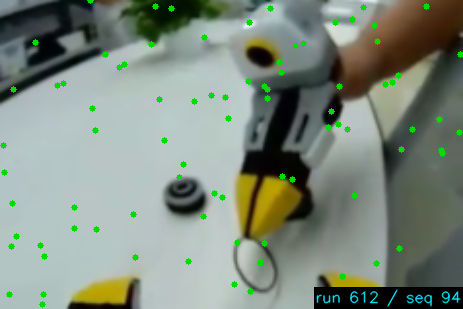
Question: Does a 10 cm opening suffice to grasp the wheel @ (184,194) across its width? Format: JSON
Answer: {"result": true}

